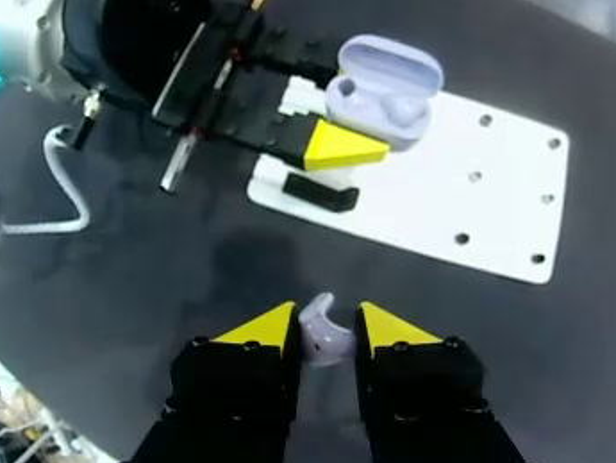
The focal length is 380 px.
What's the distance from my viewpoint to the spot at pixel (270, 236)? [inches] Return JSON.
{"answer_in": 13.5}
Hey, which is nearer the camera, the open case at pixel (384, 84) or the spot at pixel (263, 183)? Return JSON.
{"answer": "open case at pixel (384, 84)"}
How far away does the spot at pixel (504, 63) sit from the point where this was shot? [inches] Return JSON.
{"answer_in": 13.4}
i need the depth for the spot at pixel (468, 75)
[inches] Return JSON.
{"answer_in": 13.5}
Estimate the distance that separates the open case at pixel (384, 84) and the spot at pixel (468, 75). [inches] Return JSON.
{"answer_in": 9.6}
